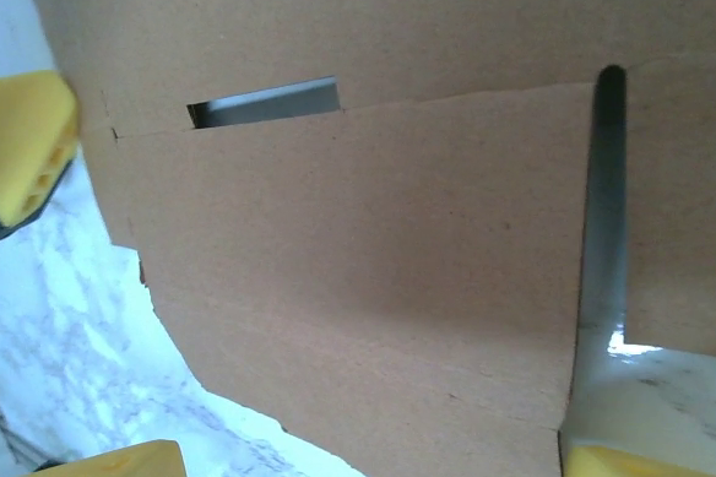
the brown cardboard paper box at (362, 269) forward distance from tips along the gripper's axis (metres): 0.044
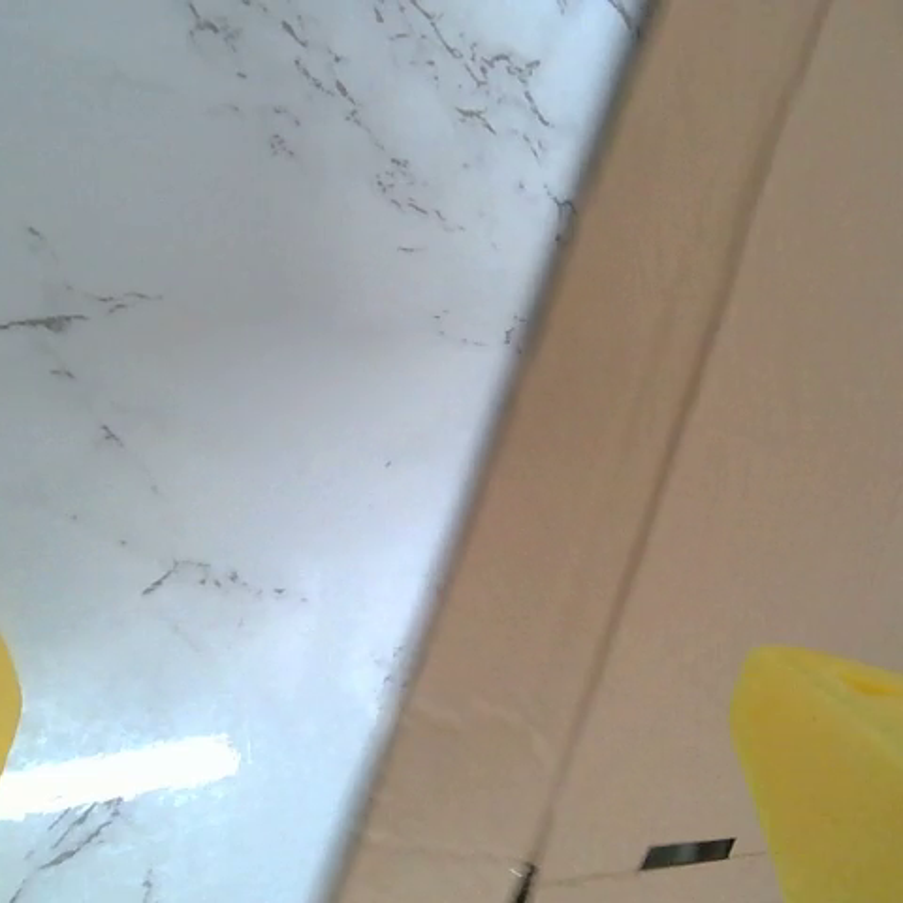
the brown cardboard paper box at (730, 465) forward distance from tips along the gripper's axis (metres): 0.118
